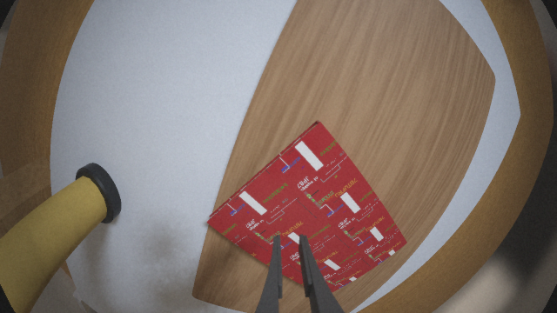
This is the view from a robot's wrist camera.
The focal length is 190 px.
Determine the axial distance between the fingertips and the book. It's 6.2 centimetres.
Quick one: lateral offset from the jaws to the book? From here, 2.9 centimetres to the right.
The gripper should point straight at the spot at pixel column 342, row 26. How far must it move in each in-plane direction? Jog 5.3 centimetres to the right and 16.6 centimetres up.
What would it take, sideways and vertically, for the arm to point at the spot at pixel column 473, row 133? That's 28.7 centimetres to the right and 7.3 centimetres up.
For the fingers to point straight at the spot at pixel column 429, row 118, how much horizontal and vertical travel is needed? 17.1 centimetres to the right and 8.5 centimetres up should do it.
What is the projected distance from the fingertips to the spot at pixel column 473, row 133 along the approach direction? 7.5 centimetres more.
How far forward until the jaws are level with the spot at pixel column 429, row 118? Roughly 7.3 centimetres ahead of the tips.
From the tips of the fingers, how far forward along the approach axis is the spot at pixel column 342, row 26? 7.1 centimetres along the approach axis.
